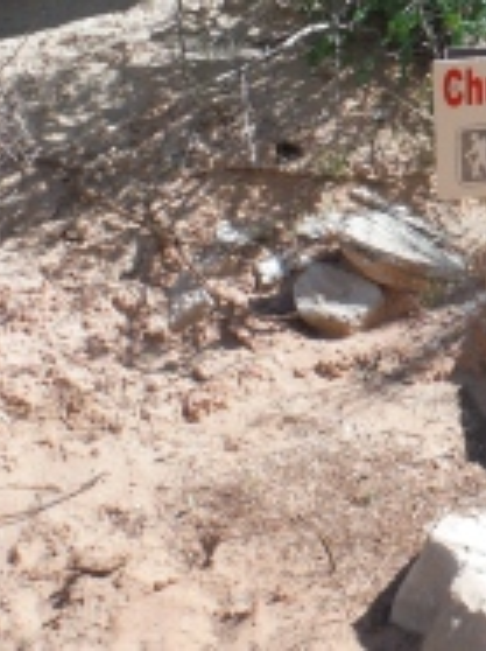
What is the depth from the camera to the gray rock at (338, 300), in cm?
577.7
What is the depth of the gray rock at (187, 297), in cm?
574.6
